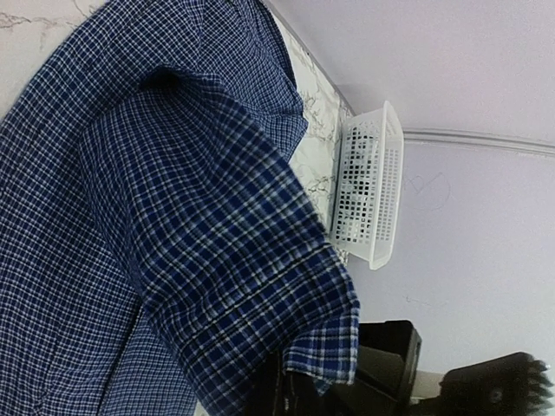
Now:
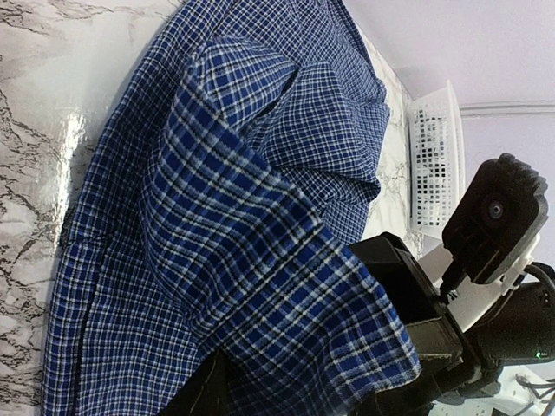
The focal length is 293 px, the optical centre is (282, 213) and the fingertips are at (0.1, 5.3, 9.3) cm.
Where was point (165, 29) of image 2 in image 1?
[66, 40]
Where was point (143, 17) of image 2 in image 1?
[55, 27]
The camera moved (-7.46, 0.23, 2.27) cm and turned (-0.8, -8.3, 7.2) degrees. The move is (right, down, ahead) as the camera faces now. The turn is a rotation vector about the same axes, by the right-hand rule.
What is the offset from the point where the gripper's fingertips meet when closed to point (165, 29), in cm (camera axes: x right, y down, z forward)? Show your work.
Same point in image 1: (66, 40)
Lens distortion: too large to triangulate
Estimated depth ~ 13.7 cm
Right of the camera ~ -6.8 cm
Down from the camera ~ -10.6 cm
Offset = (right, down, depth) - fingertips = (-6.8, -10.6, 13.7) - (0.1, 5.3, 9.3) = (-6.9, -15.9, 4.4) cm
If I closed now, would that point be between the fingertips? no
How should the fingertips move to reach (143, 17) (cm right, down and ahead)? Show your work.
Same point in image 1: (55, 27)
Lens distortion: too large to triangulate
Estimated depth ~ 13.6 cm
Right of the camera ~ -8.5 cm
Down from the camera ~ -11.9 cm
Offset = (right, down, depth) - fingertips = (-8.5, -11.9, 13.6) - (0.1, 5.3, 9.3) = (-8.6, -17.2, 4.3) cm
If I closed now, would that point be between the fingertips? no
